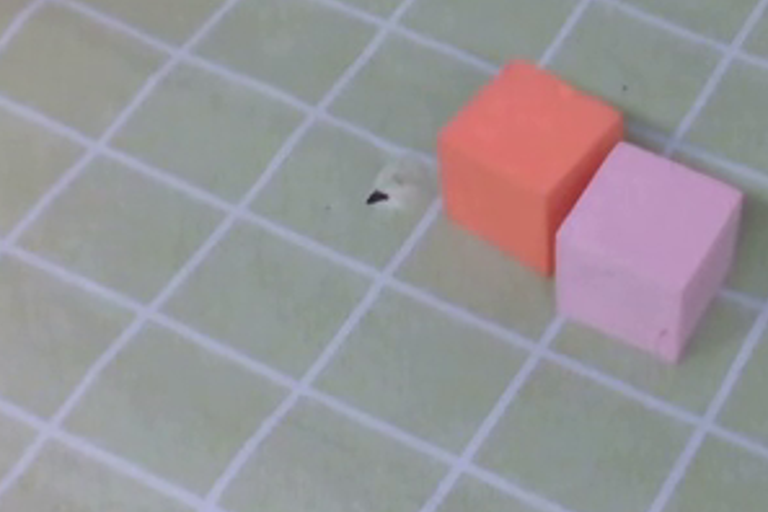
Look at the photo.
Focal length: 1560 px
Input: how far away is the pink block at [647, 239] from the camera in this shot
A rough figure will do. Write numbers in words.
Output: Thirty-nine centimetres
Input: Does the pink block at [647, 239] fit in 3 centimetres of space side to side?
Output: Nope
